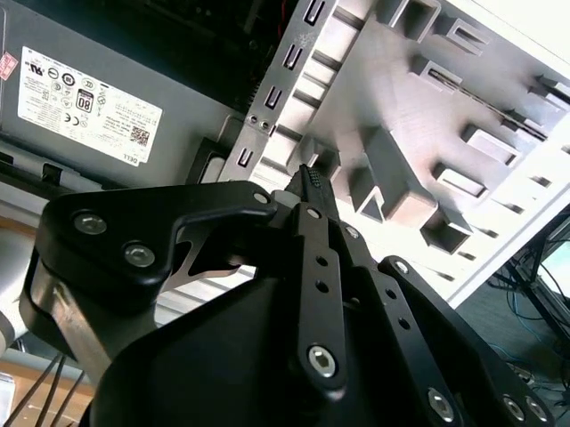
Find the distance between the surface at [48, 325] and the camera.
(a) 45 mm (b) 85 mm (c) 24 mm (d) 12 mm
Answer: b
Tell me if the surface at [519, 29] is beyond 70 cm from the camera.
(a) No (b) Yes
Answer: a
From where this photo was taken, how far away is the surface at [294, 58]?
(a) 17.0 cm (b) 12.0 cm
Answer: a
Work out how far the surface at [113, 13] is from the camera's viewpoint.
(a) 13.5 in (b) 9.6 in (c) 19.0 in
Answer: b
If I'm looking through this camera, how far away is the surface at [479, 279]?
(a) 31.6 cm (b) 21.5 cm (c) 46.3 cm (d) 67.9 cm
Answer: c
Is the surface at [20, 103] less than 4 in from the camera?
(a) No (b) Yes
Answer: a
